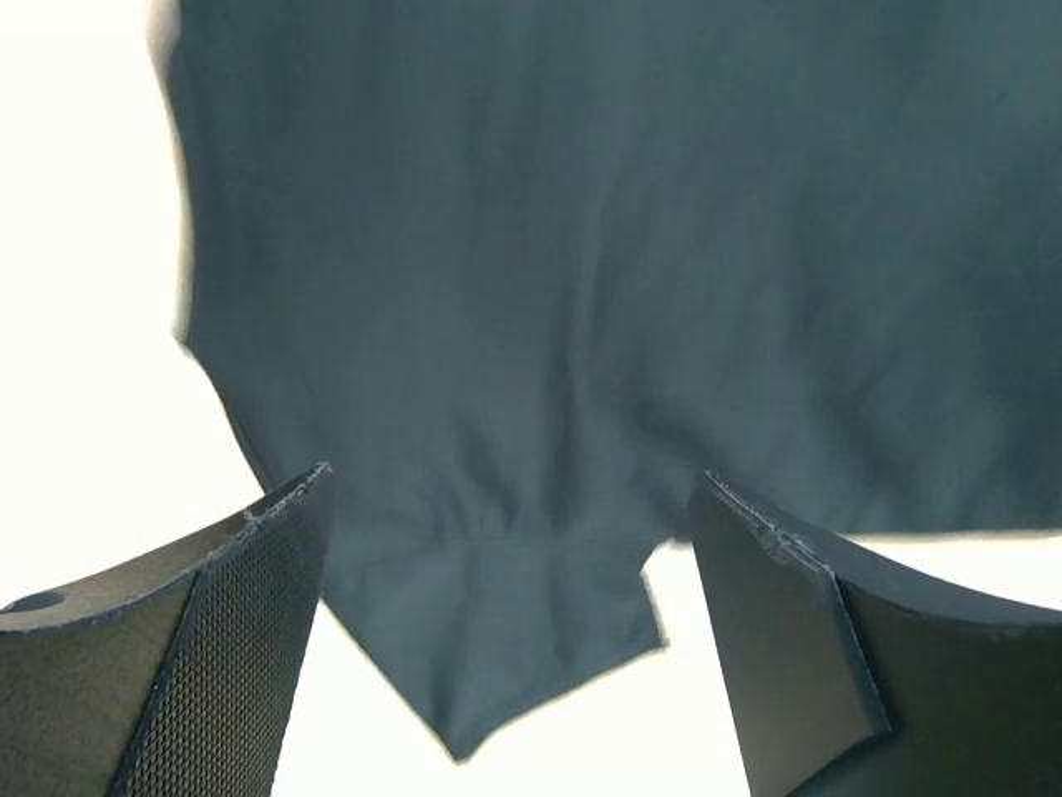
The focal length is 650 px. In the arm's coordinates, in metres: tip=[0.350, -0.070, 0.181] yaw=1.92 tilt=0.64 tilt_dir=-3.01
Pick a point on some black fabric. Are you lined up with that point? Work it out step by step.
Black fabric: pixel (540, 261)
Going straight down, the gripper lands at: (465, 350)
Offset right in the picture ~ 0.036 m
Offset up in the picture ~ 0.042 m
Picture right, in the arm's axes = (cos(yaw), sin(yaw)) = (cos(1.92), sin(1.92)) = (-0.342, 0.940)
Picture up, in the arm's axes = (-sin(yaw), cos(yaw)) = (-0.940, -0.342)
Move = offset right * picture right + offset up * picture up = 0.036 * (-0.342, 0.940) + 0.042 * (-0.940, -0.342) = (-0.052, 0.019) m
New position = tip + move = (0.350, -0.070) + (-0.052, 0.019) = (0.298, -0.051) m
Distance to move = sqrt((-0.052)**2 + 0.019**2) = 0.055 m
Lined up (within 0.02 m)? 0.055 >= 0.02, so no
